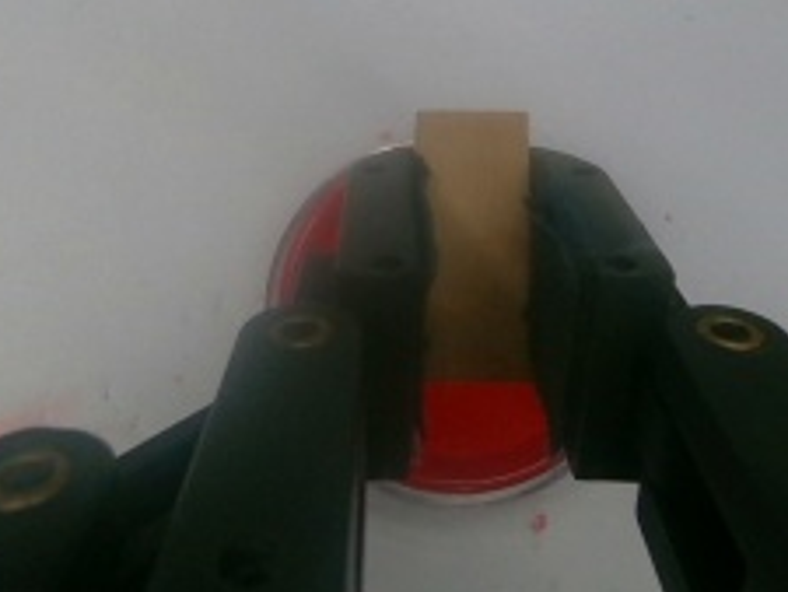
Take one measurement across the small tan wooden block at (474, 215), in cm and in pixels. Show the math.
Real size ≈ 3.6 cm
Endpoints: (472, 112), (479, 378)
Apparent size = √((479 - 472)² + (378 - 112)²) = 266 px
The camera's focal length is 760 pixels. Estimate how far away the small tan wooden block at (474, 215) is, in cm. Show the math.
Distance = focal length · real size / apparent size = 760 · 3.6 / 266 = 10.3 cm
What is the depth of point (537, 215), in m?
0.097
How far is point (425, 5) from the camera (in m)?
0.205
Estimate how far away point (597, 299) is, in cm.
7.8
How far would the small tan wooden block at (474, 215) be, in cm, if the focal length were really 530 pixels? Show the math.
Distance = focal length · real size / apparent size = 530 · 3.6 / 266 = 7.2 cm
